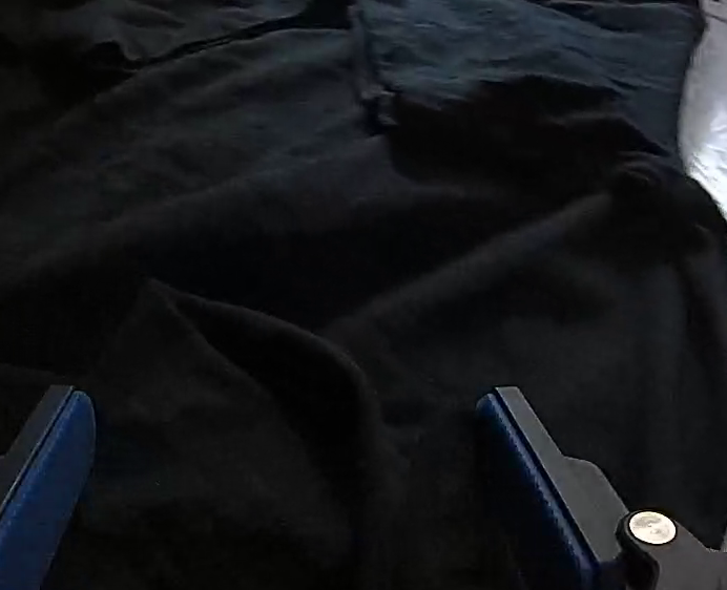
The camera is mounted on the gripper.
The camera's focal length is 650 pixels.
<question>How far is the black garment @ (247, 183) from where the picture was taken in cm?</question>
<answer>17.5 cm</answer>
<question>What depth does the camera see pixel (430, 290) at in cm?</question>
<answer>17.7 cm</answer>
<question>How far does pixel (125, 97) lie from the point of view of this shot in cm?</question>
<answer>21.8 cm</answer>
